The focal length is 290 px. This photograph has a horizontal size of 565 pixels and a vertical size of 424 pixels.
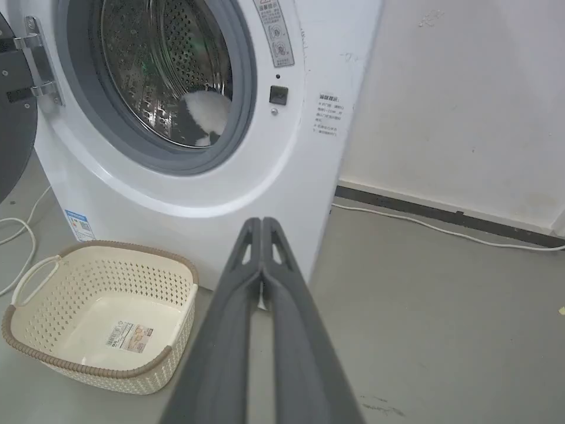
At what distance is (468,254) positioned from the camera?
0.882m

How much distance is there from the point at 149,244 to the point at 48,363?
0.278 metres

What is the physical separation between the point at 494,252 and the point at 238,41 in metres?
0.941

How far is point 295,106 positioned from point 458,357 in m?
0.627

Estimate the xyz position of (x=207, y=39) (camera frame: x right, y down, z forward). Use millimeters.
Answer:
(-189, -437, 703)

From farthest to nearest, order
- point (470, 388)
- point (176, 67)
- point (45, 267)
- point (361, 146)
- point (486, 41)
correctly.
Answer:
1. point (361, 146)
2. point (176, 67)
3. point (486, 41)
4. point (470, 388)
5. point (45, 267)

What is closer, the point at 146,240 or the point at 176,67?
the point at 146,240

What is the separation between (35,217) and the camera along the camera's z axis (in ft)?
2.655

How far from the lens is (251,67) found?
35.6 cm

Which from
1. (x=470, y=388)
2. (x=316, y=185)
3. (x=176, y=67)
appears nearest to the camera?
(x=316, y=185)

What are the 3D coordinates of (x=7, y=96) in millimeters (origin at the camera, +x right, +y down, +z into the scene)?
(-431, -183, 397)

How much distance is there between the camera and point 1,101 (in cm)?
39.2

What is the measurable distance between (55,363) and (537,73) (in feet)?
3.679

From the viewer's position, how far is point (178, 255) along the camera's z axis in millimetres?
558

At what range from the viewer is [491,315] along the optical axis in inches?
28.58

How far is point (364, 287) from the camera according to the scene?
0.755 meters

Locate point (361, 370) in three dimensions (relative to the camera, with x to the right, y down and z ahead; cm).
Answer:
(15.7, 31.7, 59.2)

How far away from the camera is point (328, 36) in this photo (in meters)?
0.300

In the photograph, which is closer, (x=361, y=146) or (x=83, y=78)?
(x=83, y=78)

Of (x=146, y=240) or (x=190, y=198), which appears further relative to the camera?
(x=146, y=240)

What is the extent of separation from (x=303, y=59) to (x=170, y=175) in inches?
12.06

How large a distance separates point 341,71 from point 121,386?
54.2cm

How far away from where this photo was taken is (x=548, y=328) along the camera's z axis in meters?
0.714
